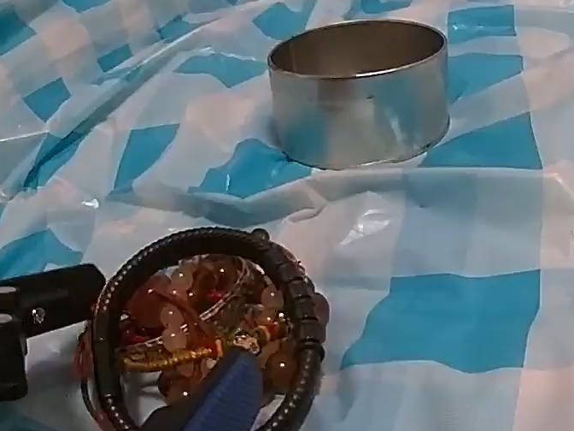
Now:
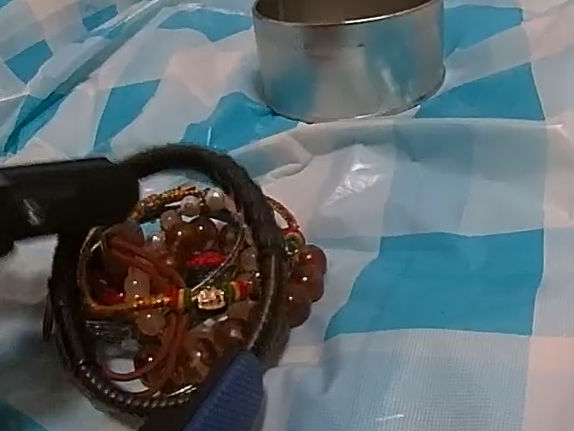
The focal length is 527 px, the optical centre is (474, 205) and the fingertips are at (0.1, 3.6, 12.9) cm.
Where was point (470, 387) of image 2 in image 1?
[467, 414]
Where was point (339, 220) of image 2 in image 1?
[352, 260]
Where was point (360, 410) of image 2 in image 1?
out of view
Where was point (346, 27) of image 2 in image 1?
[356, 81]
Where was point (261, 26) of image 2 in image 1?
[275, 76]
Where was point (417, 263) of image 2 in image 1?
[422, 302]
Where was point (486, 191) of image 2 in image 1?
[487, 235]
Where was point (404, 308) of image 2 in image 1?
[411, 342]
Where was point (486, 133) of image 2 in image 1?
[487, 181]
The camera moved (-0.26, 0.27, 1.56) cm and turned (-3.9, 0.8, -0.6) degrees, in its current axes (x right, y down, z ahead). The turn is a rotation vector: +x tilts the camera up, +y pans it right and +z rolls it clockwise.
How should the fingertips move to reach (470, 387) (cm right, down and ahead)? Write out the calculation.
Same point in image 1: (467, 414)
Lens distortion: too large to triangulate
Depth ~ 11.1 cm
Right of the camera ~ -0.1 cm
Down from the camera ~ 4.0 cm
From the fingertips = (right, down, depth) - fingertips = (-0.1, 4.0, 11.1) - (0.1, 3.6, 12.9) = (-0.2, 0.4, -1.8) cm
Between the fingers? yes
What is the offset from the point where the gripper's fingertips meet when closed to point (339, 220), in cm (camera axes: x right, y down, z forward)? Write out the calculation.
Same point in image 1: (352, 260)
Lens distortion: small
Without the rotation = (352, 260) rotated by (3.9, -0.8, 0.6) degrees = (344, 223)
Shift in x = 344 - 339 = 5 px, too small to triangulate
Depth ~ 18.5 cm
Right of the camera ~ -4.9 cm
Down from the camera ~ 0.5 cm
From the fingertips = (right, down, depth) - fingertips = (-4.9, 0.5, 18.5) - (0.1, 3.6, 12.9) = (-5.0, -3.1, 5.6) cm
Between the fingers? no
